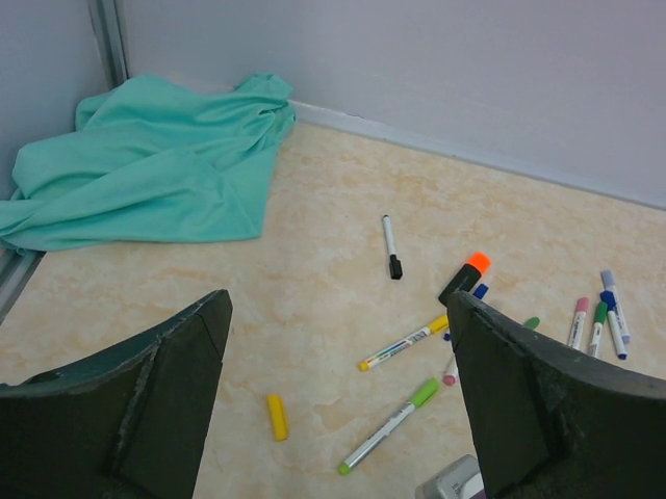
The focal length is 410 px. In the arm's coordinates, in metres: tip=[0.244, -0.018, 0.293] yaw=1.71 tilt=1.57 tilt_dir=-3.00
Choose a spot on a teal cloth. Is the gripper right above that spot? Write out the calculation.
Teal cloth: at (168, 163)
Spot straight below the gripper: (270, 470)
Gap right in the picture ~ -0.171 m
Gap up in the picture ~ 0.323 m
Picture right, in the arm's axes = (cos(yaw), sin(yaw)) = (cos(1.71), sin(1.71)) = (-0.139, 0.990)
Picture up, in the arm's axes = (-sin(yaw), cos(yaw)) = (-0.990, -0.139)
Move = gap right * picture right + gap up * picture up = -0.171 * (-0.139, 0.990) + 0.323 * (-0.990, -0.139) = (-0.296, -0.214) m
Goal = tip + move = (0.244, -0.018) + (-0.296, -0.214) = (-0.052, -0.232) m
Length of the move = sqrt((-0.296)**2 + (-0.214)**2) = 0.365 m
Lined up (within 0.02 m)? 0.365 >= 0.02, so no
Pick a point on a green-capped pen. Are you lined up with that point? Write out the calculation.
Green-capped pen: at (431, 387)
Spot straight below the gripper: (270, 470)
Gap right in the picture ~ 0.160 m
Gap up in the picture ~ 0.088 m
Picture right, in the arm's axes = (cos(yaw), sin(yaw)) = (cos(1.71), sin(1.71)) = (-0.139, 0.990)
Picture up, in the arm's axes = (-sin(yaw), cos(yaw)) = (-0.990, -0.139)
Move = gap right * picture right + gap up * picture up = 0.160 * (-0.139, 0.990) + 0.088 * (-0.990, -0.139) = (-0.109, 0.146) m
Goal = tip + move = (0.244, -0.018) + (-0.109, 0.146) = (0.135, 0.128) m
Length of the move = sqrt((-0.109)**2 + 0.146**2) = 0.182 m
Lined up (within 0.02 m)? 0.182 >= 0.02, so no
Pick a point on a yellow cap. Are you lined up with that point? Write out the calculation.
Yellow cap: at (278, 416)
Spot straight below the gripper: (270, 470)
Gap right in the picture ~ 0.001 m
Gap up in the picture ~ 0.043 m
Picture right, in the arm's axes = (cos(yaw), sin(yaw)) = (cos(1.71), sin(1.71)) = (-0.139, 0.990)
Picture up, in the arm's axes = (-sin(yaw), cos(yaw)) = (-0.990, -0.139)
Move = gap right * picture right + gap up * picture up = 0.001 * (-0.139, 0.990) + 0.043 * (-0.990, -0.139) = (-0.043, -0.005) m
Goal = tip + move = (0.244, -0.018) + (-0.043, -0.005) = (0.201, -0.023) m
Length of the move = sqrt((-0.043)**2 + (-0.005)**2) = 0.043 m
Lined up (within 0.02 m)? 0.043 >= 0.02, so no
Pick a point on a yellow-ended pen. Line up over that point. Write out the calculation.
Yellow-ended pen: at (438, 324)
Spot straight below the gripper: (270, 470)
Gap right in the picture ~ 0.180 m
Gap up in the picture ~ 0.166 m
Picture right, in the arm's axes = (cos(yaw), sin(yaw)) = (cos(1.71), sin(1.71)) = (-0.139, 0.990)
Picture up, in the arm's axes = (-sin(yaw), cos(yaw)) = (-0.990, -0.139)
Move = gap right * picture right + gap up * picture up = 0.180 * (-0.139, 0.990) + 0.166 * (-0.990, -0.139) = (-0.189, 0.155) m
Goal = tip + move = (0.244, -0.018) + (-0.189, 0.155) = (0.055, 0.137) m
Length of the move = sqrt((-0.189)**2 + 0.155**2) = 0.244 m
Already lined up (within 0.02 m)? 0.244 >= 0.02, so no
